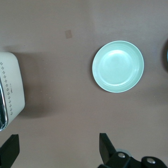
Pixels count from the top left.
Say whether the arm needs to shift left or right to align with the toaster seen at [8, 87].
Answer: left
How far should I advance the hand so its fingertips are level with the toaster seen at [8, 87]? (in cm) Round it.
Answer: 26 cm
